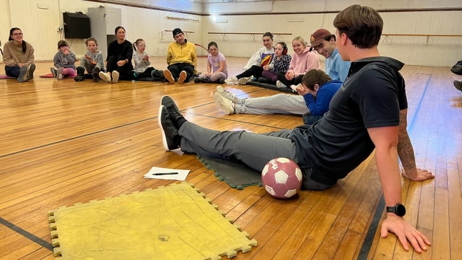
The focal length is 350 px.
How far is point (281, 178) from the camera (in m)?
1.968
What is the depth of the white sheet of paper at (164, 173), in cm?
231.1
